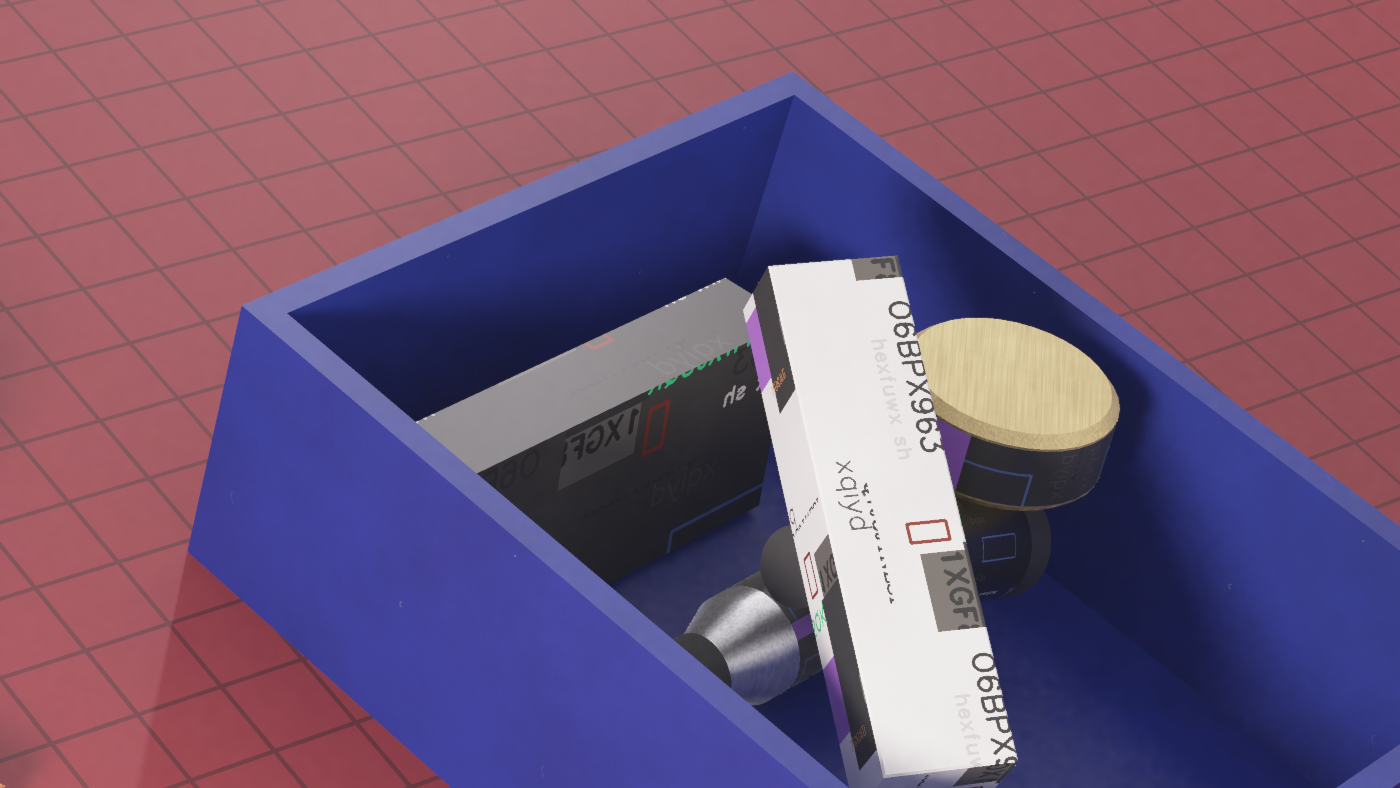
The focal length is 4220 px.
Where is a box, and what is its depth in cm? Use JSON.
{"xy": [877, 528], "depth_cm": 146.3}
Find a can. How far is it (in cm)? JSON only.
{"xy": [1017, 413], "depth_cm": 156.4}
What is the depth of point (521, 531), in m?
1.450
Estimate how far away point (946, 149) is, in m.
1.907
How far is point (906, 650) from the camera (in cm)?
144.7
